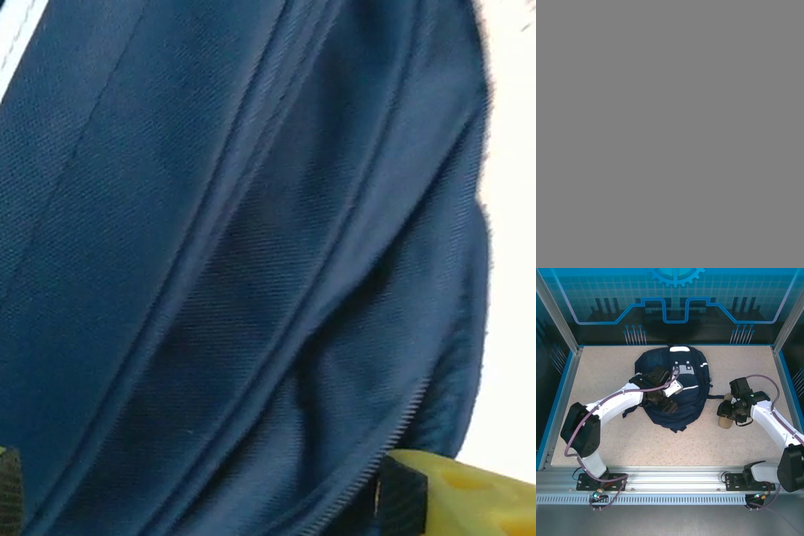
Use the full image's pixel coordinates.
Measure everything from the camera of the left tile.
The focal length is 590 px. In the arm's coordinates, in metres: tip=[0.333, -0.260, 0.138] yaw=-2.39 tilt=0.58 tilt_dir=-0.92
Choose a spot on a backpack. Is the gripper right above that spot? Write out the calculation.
Backpack: pixel (159, 206)
Spot straight below the gripper: (184, 428)
Offset right in the image: about -0.006 m
Offset up in the image: about 0.051 m
Image right, in the arm's axes = (cos(yaw), sin(yaw)) = (cos(-2.39), sin(-2.39)) = (-0.731, -0.683)
Image up, in the arm's axes = (-sin(yaw), cos(yaw)) = (0.683, -0.731)
Move = offset right * image right + offset up * image up = -0.006 * (-0.731, -0.683) + 0.051 * (0.683, -0.731) = (0.039, -0.033) m
Target = tip + move = (0.333, -0.260) + (0.039, -0.033) = (0.372, -0.293) m
Distance to move = sqrt(0.039^2 + (-0.033)^2) = 0.051 m
Lined up (within 0.02 m)? 0.051 >= 0.02, so no
